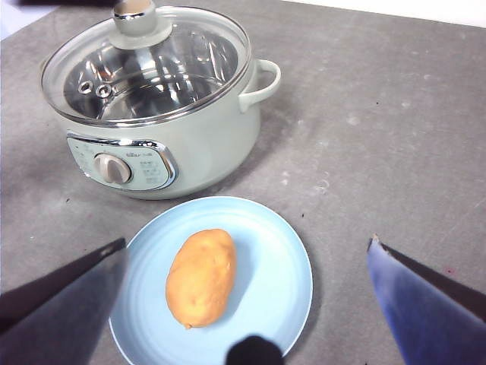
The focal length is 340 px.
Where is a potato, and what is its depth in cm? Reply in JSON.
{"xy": [201, 276], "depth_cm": 30.5}
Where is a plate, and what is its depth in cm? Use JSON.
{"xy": [282, 259], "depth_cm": 36.6}
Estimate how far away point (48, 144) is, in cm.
52.3
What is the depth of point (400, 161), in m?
0.447
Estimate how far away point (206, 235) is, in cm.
33.7
